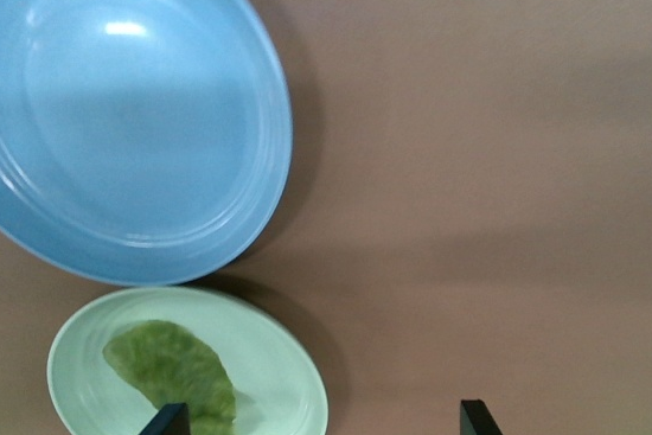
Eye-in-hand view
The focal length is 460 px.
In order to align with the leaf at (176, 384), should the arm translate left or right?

left

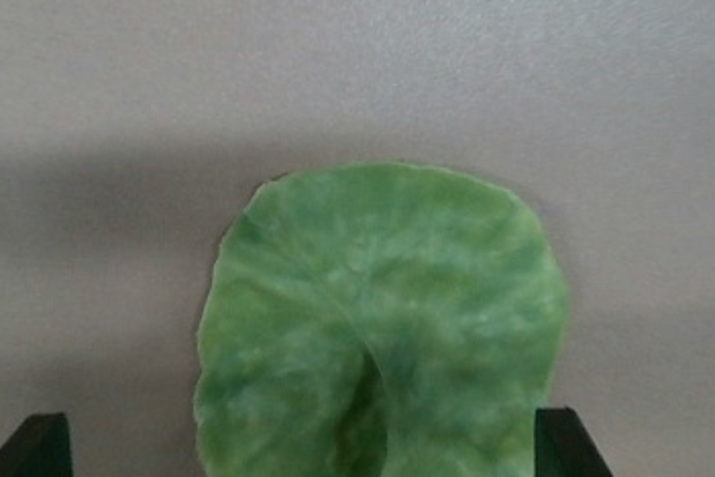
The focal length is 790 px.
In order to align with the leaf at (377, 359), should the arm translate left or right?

right

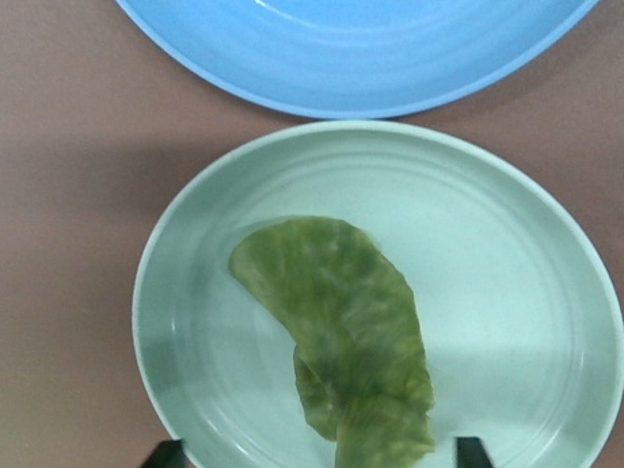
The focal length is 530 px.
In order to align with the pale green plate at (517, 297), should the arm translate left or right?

right

